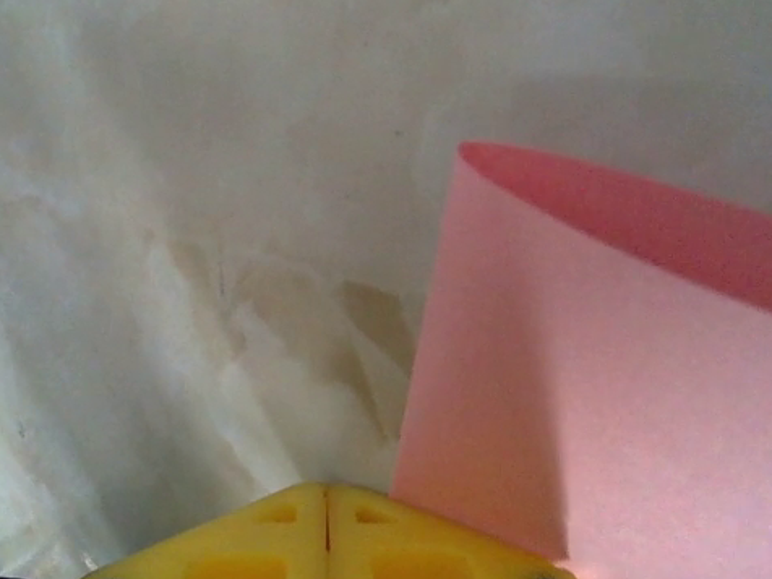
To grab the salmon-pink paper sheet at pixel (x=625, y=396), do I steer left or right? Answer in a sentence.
For alignment with the salmon-pink paper sheet at pixel (x=625, y=396), the direction of travel is right.
